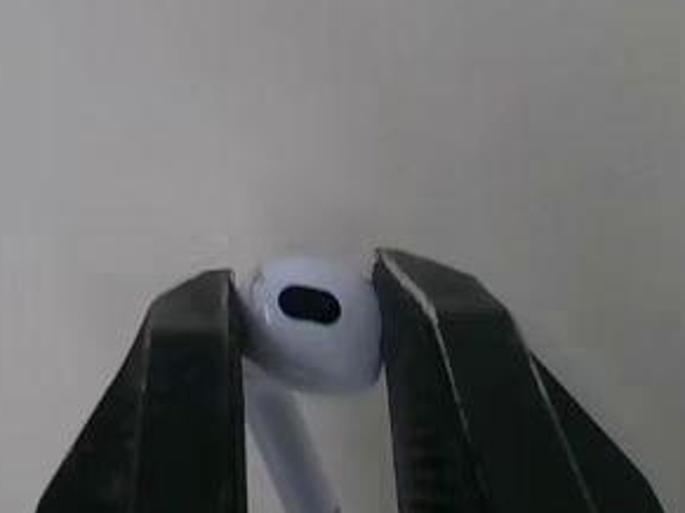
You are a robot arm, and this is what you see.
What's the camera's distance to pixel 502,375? About 0.075m from the camera.
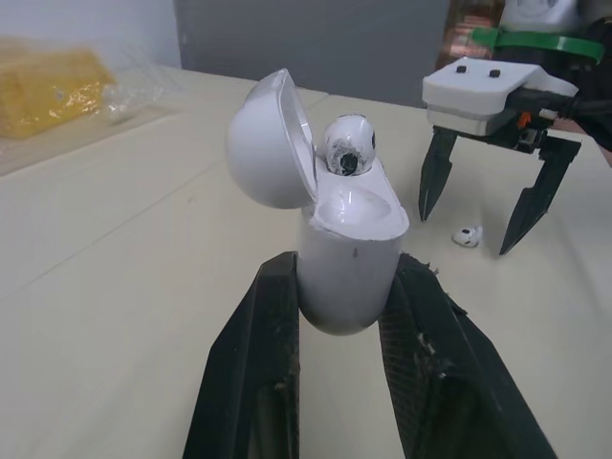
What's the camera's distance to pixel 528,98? About 0.183m from the camera.
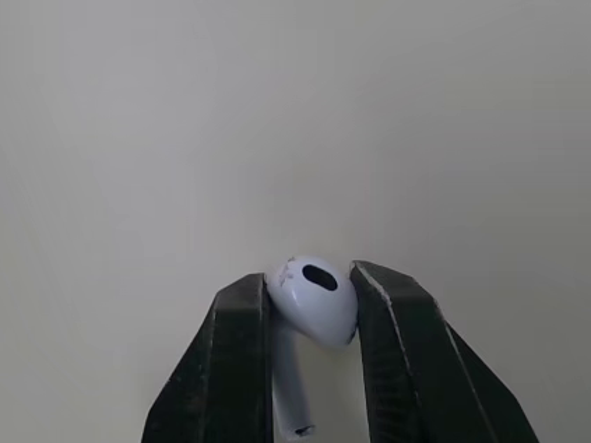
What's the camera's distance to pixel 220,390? About 0.066m from the camera.
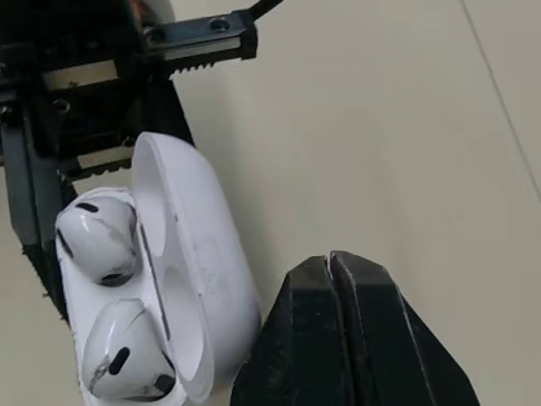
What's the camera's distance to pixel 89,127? About 0.158m from the camera.
